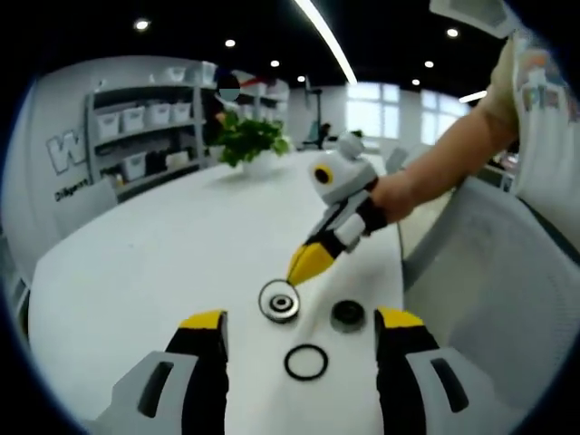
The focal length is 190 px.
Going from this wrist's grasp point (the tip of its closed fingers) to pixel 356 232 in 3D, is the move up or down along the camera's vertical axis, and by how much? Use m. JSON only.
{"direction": "up", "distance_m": 0.048}

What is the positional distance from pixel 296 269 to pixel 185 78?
9.795ft

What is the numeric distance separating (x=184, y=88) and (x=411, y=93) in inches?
192.27

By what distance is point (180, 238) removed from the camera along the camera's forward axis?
0.398 metres

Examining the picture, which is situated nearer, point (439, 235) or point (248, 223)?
point (439, 235)

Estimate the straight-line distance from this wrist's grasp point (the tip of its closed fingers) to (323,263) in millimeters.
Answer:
79

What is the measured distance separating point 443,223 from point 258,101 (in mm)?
3561

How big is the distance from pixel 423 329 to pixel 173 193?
95.3cm

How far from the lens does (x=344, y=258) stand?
0.327 metres

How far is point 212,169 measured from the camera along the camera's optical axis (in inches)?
47.26

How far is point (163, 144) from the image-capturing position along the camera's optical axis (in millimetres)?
2067

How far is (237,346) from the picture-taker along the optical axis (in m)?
0.182

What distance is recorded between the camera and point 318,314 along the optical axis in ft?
0.741

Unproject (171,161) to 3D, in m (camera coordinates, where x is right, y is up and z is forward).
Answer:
(-1.529, 0.741, 1.900)

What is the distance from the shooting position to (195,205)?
0.591 metres

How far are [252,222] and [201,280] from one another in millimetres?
213

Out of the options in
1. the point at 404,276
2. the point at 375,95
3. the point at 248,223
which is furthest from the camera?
the point at 375,95

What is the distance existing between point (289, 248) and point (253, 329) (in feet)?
0.590

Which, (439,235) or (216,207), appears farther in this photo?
(216,207)

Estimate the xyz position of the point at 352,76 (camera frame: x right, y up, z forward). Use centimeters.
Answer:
(130.9, 351.6, 352.9)

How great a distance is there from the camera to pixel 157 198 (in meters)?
0.703

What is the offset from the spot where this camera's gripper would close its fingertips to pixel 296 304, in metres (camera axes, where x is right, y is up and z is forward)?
(-0.005, -0.042, 0.106)

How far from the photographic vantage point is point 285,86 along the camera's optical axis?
369.0cm

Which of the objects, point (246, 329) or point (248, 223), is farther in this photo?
point (248, 223)

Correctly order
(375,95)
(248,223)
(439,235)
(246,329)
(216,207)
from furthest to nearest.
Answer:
(375,95)
(216,207)
(248,223)
(439,235)
(246,329)

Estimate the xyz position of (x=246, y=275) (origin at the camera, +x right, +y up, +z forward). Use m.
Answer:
(-0.083, -0.085, 0.297)

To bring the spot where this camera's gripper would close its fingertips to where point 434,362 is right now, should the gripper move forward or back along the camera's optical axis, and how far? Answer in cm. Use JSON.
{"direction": "back", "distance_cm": 6.9}
